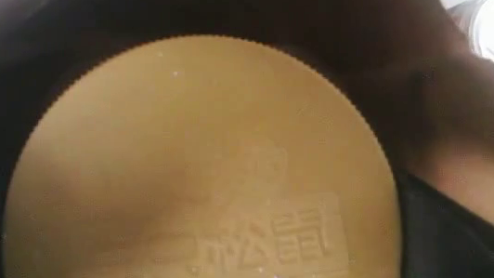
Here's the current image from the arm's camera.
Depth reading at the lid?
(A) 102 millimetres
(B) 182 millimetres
A
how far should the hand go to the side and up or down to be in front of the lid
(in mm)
1 millimetre left, then 14 millimetres up.
